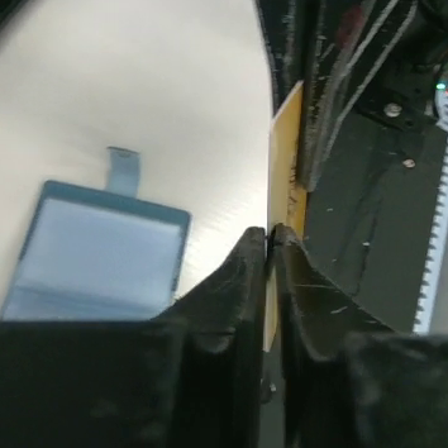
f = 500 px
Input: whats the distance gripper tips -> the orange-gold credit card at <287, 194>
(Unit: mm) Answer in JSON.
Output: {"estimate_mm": 16}
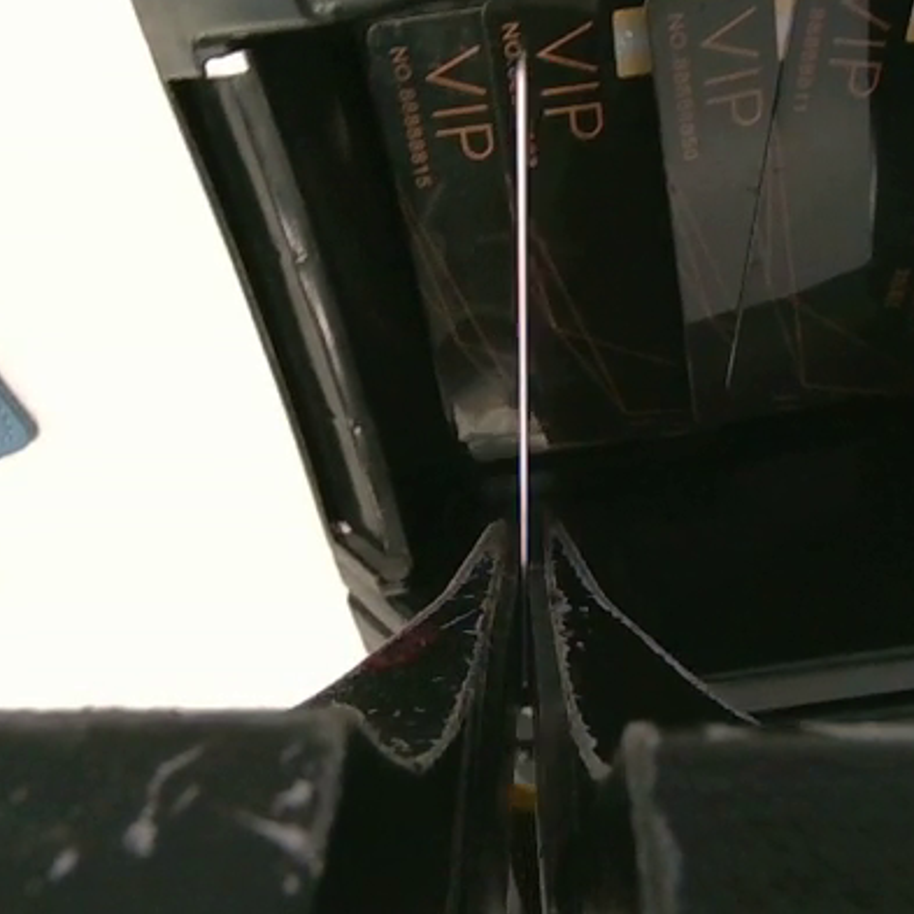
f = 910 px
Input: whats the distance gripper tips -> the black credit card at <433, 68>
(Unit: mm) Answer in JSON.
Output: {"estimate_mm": 84}
